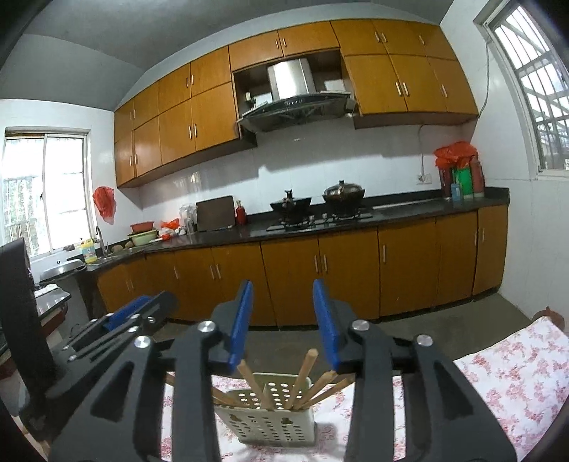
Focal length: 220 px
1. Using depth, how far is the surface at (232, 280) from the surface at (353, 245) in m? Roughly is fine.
0.9
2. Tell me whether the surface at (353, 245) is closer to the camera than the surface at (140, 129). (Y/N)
Y.
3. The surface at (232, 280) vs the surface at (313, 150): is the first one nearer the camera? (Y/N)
Y.
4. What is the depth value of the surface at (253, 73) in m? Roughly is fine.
1.5
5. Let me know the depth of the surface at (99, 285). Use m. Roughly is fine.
1.1
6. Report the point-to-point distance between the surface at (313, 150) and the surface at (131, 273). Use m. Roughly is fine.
1.9
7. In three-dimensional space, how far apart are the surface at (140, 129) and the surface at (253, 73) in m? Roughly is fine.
1.2
